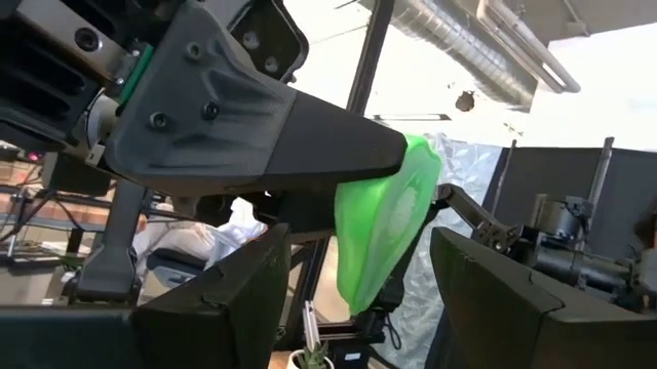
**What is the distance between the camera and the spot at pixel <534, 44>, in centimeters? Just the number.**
287.6

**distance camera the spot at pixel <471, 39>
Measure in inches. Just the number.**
119.4

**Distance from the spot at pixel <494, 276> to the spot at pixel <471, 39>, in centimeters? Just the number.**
350.2

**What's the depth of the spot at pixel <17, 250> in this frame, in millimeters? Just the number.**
2132

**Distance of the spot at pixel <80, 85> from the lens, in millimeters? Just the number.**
99

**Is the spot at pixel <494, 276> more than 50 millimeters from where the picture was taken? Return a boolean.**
True

